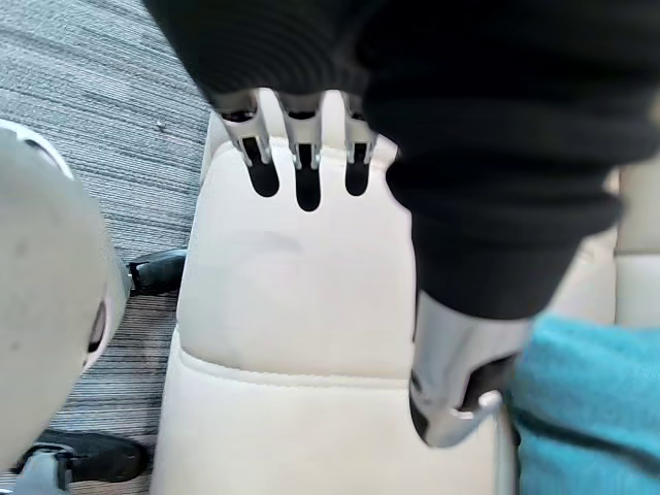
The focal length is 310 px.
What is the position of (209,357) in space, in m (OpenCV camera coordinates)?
(-0.097, 0.078, 0.237)

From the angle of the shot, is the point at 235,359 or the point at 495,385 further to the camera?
the point at 235,359

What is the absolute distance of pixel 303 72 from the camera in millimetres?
71

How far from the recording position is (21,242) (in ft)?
0.494

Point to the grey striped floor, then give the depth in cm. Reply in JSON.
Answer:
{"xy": [104, 102], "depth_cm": 52.1}

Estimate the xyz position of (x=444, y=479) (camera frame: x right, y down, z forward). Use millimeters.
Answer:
(92, 193, 269)

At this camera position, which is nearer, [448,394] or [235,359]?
[448,394]

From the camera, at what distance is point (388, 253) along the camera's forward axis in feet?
0.848

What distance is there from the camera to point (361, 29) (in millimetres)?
55

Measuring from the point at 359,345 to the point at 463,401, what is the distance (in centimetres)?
17.1

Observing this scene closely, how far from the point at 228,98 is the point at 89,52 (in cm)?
64.3

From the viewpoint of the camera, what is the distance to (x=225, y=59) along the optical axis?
0.227 feet

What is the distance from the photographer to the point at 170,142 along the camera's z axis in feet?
1.837

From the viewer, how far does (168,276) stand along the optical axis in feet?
1.688

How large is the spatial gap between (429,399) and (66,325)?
22.1 cm

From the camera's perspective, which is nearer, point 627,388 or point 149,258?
point 627,388

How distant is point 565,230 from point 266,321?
0.681 ft

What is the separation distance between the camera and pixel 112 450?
479 millimetres
